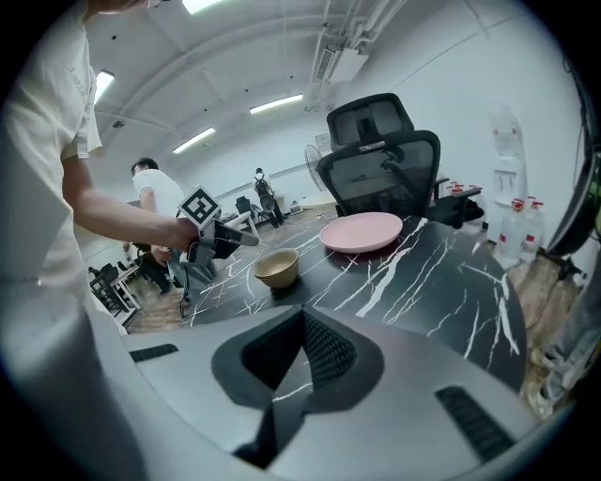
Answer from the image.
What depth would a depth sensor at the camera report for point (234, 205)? 4.490m.
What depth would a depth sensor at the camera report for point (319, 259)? 0.384m.
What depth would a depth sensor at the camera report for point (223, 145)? 3.695m.
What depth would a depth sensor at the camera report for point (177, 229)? 0.232m.
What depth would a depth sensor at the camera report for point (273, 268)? 0.376m.
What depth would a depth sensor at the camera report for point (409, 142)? 0.372m.
